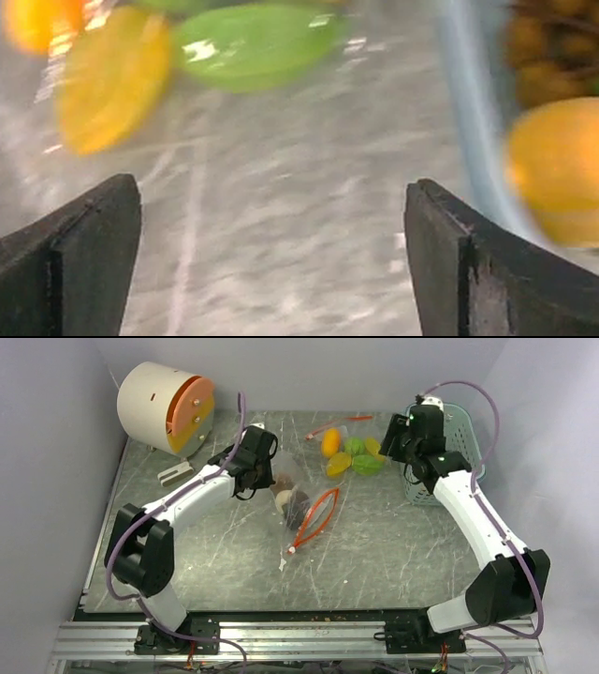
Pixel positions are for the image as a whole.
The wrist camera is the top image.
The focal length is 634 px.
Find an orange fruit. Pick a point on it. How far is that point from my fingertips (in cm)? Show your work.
Where the fingertips would meet: at (283, 186), depth ≈ 14.9 cm
Orange fruit: at (582, 169), depth ≈ 23.2 cm
Ahead = object depth - fingertip depth = 23.2 - 14.9 = 8.3 cm
Right of the fingertips ≈ 10.9 cm
Down from the fingertips ≈ 0.4 cm
Straight-line distance = √(ahead² + right² + down²) = √(8.3² + 10.9² + 0.4²) = 13.7 cm
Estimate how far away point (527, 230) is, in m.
0.19
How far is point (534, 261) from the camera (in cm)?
9.2
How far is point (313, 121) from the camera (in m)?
0.39
